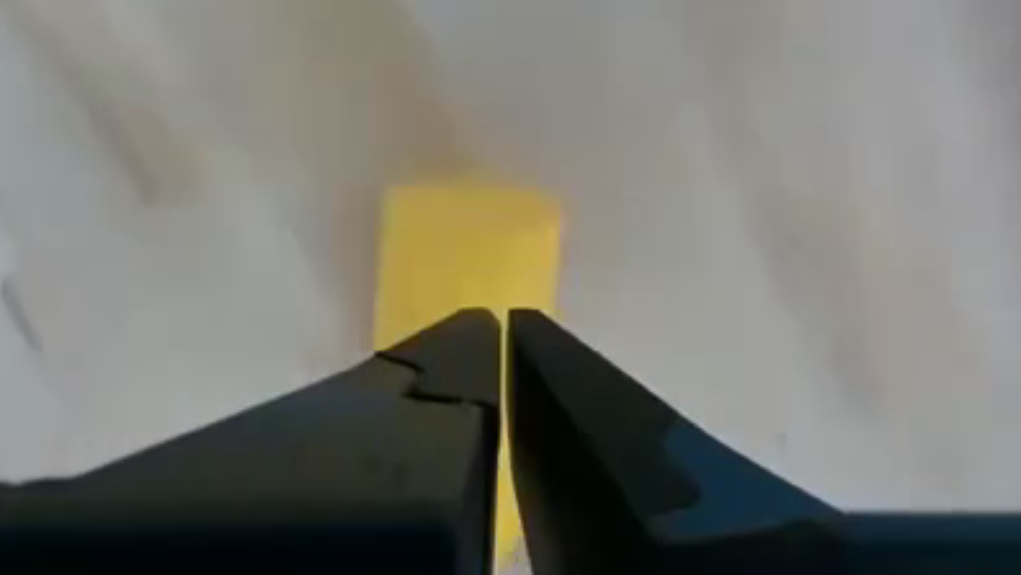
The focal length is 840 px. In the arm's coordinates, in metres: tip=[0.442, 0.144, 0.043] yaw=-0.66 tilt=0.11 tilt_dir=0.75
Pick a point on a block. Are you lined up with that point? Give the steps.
Block: at (467, 248)
Going straight down, the gripper lands at: (476, 256)
Gap right in the picture ≈ -0.001 m
Gap up in the picture ≈ 0.002 m
Picture right, in the arm's axes = (cos(yaw), sin(yaw)) = (cos(-0.66), sin(-0.66)) = (0.790, -0.613)
Picture up, in the arm's axes = (-sin(yaw), cos(yaw)) = (0.613, 0.790)
Move = gap right × picture right + gap up × picture up = -0.001 × (0.790, -0.613) + 0.002 × (0.613, 0.790) = (0.000, 0.002) m
New position = tip + move = (0.442, 0.144) + (0.000, 0.002) = (0.442, 0.146) m
Distance to move = √(0.000² + 0.002²) = 0.002 m
Lined up (within 0.02 m)? 0.002 < 0.02, so yes
